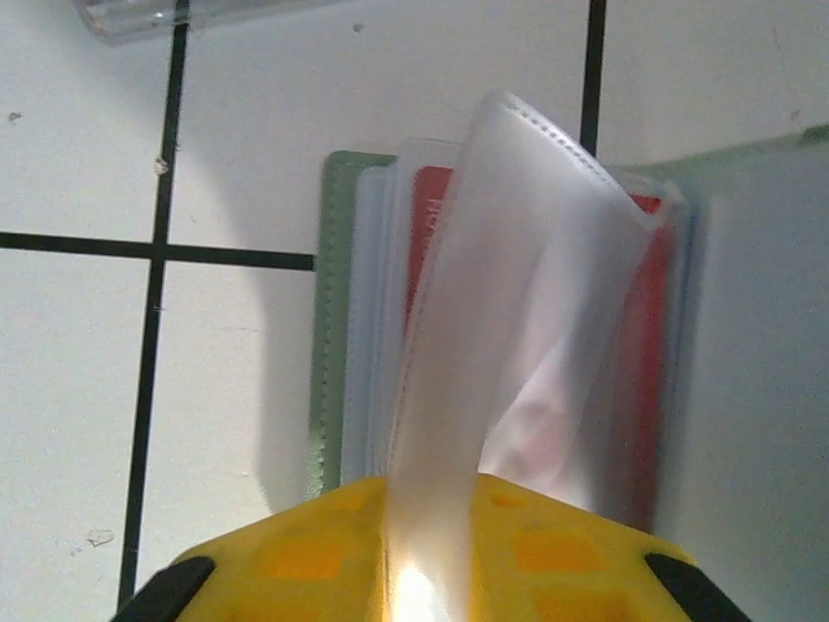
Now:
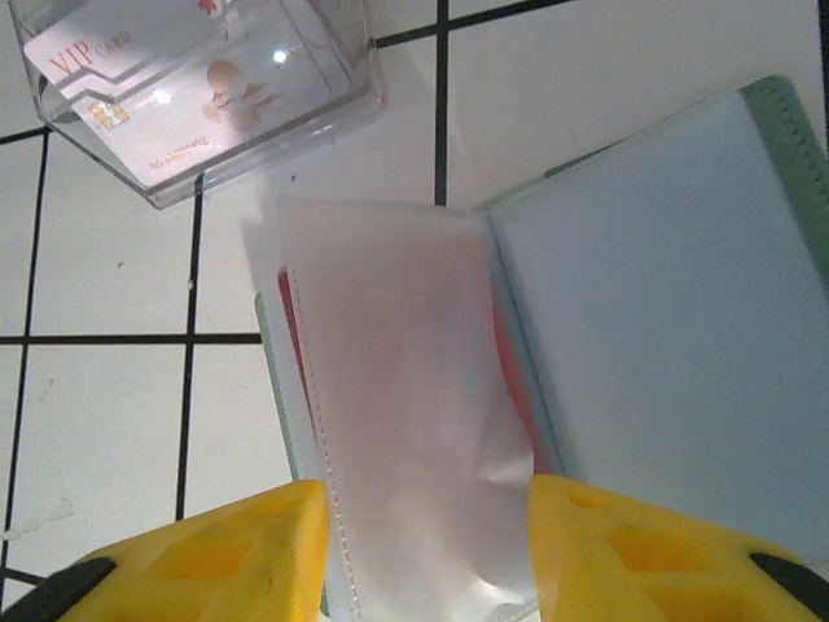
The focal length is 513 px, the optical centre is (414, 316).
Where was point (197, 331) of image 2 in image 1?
[173, 240]
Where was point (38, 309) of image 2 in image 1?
out of view
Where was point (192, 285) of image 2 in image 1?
[165, 168]
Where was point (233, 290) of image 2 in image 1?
[242, 184]
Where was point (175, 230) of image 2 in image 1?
[132, 75]
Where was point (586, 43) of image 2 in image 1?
out of view
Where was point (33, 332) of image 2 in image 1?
out of view
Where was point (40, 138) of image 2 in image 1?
out of view
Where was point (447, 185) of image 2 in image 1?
[602, 80]
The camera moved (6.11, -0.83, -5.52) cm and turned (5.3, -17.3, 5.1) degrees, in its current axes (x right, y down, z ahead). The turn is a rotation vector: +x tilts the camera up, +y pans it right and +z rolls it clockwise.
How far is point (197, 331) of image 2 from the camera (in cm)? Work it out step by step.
Same point in image 1: (173, 240)
Lens distortion: small
With the camera's turn undone = (173, 240) rotated by (-5.3, 17.3, -5.1) degrees = (341, 306)
Parallax in x = 341 - 197 = 144 px
Pixels from centre = 341 - 414 = -73 px
Depth = (focal length · move right - pixels from centre · move ahead) / parallax = (513 · 6.11 - (-73) · (-5.52)) / 144 = (3134.43 - 402.96) / 144 = 2731.47 / 144 = 19.0 cm
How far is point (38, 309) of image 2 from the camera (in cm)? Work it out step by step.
Same point in image 1: out of view, so can't triangulate
Estimated depth ≈ 23.0 cm
